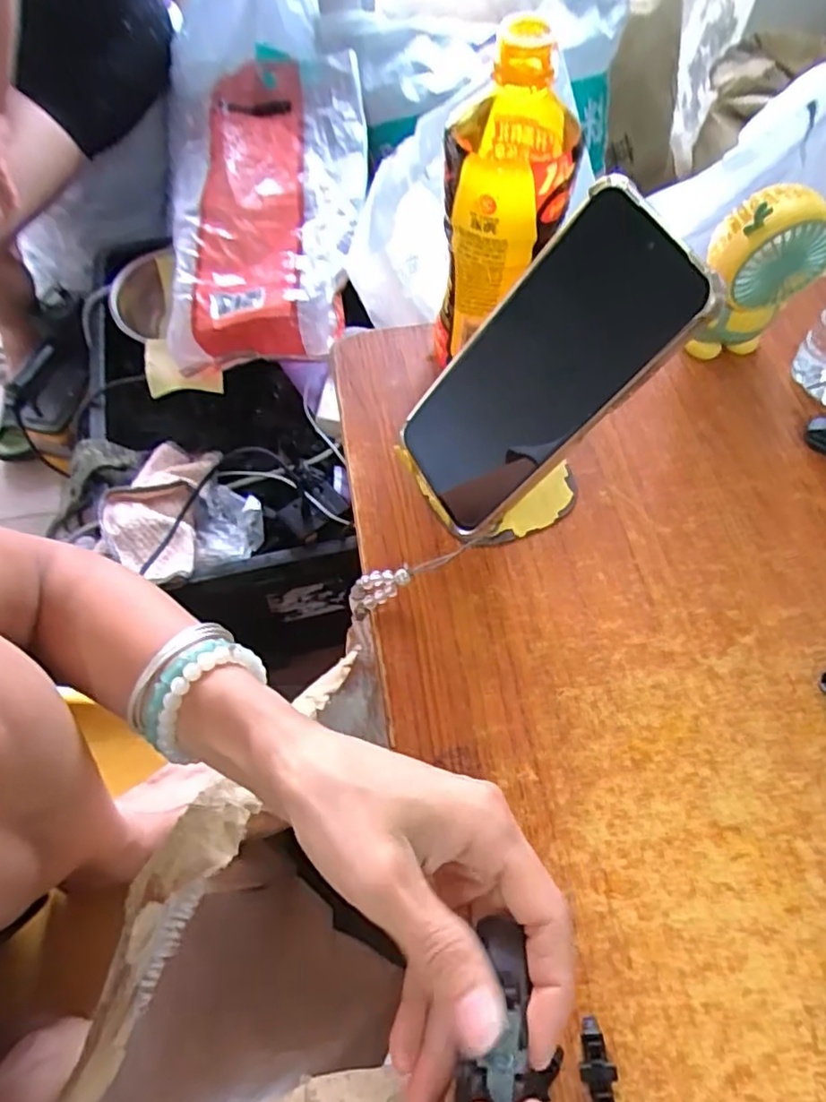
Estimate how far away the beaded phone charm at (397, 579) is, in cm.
35.5
